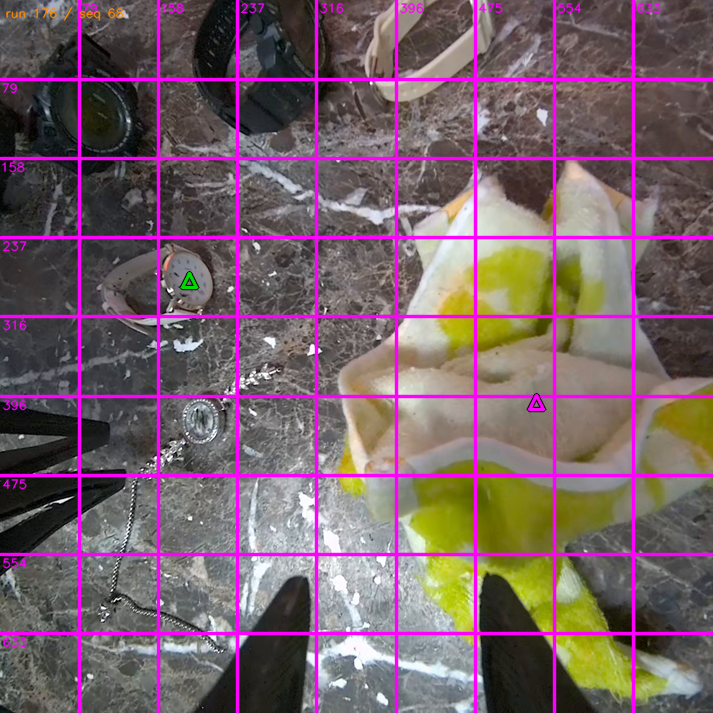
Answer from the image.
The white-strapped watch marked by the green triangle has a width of 5 cm.
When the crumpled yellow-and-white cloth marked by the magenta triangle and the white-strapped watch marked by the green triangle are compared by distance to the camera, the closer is the crumpled yellow-and-white cloth.
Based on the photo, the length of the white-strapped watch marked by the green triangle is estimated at 7 cm.
